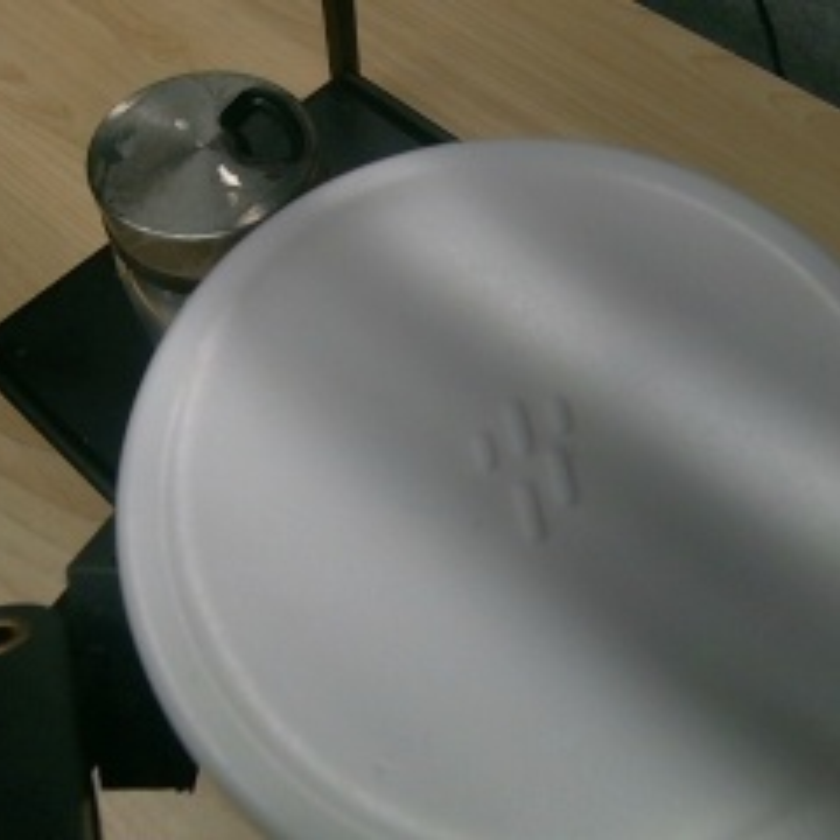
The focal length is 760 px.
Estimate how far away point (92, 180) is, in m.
0.171
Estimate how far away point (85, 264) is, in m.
0.292
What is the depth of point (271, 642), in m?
0.065
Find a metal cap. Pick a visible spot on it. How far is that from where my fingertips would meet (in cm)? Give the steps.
Where the fingertips would meet: pixel (471, 478), depth ≈ 11.2 cm
Metal cap: pixel (204, 145), depth ≈ 17.5 cm
Forward = object depth − fingertip depth = 17.5 − 11.2 = 6.3 cm
Right of the fingertips ≈ -5.6 cm
Down from the fingertips ≈ -7.2 cm
Total distance = √(forward² + right² + down²) = √(6.3² + (-5.6)² + (-7.2)²) = 11.1 cm
